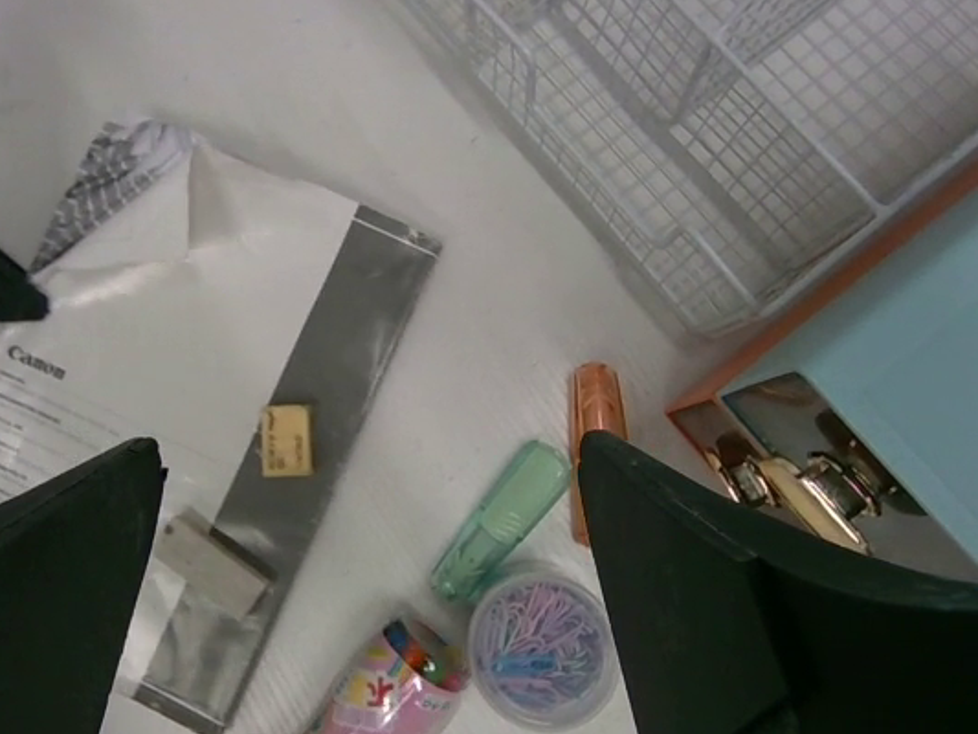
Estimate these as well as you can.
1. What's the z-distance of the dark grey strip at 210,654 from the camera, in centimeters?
About 34.4 cm from the camera.
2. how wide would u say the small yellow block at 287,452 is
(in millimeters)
Maybe 24 mm.
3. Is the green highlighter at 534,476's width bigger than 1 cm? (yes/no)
Yes.
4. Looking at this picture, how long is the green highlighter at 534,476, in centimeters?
I make the green highlighter at 534,476 about 8.4 cm.
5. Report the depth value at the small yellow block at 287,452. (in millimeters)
I'd estimate 346 mm.
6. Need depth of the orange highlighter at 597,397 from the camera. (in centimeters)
Around 33.4 cm.
